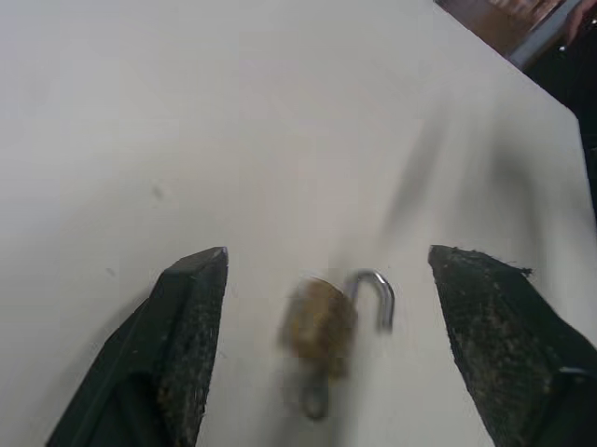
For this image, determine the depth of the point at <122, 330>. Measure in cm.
6.7 cm or so.

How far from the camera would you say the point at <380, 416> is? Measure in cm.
11.6 cm from the camera.

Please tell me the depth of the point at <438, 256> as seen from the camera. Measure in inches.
It's 3.9 in away.

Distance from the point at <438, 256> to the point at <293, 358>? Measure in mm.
approx 54 mm

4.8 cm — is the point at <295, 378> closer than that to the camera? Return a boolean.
False

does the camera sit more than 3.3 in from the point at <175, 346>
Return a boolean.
False

